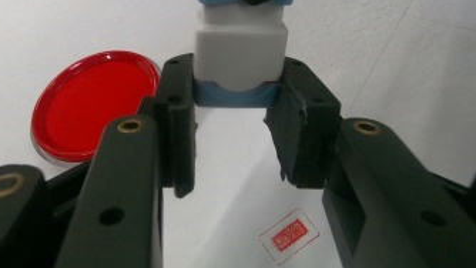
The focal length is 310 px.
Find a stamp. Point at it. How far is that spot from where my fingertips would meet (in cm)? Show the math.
Where the fingertips would meet: pixel (224, 96), depth ≈ 10.8 cm
Stamp: pixel (290, 235), depth ≈ 12.8 cm
Ahead = object depth − fingertip depth = 12.8 − 10.8 = 2.0 cm
Right of the fingertips ≈ 2.8 cm
Down from the fingertips ≈ 5.7 cm
Total distance = √(ahead² + right² + down²) = √(2.0² + 2.8² + 5.7²) = 6.7 cm
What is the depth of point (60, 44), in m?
0.24
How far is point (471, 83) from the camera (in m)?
0.15
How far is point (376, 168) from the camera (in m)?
0.06
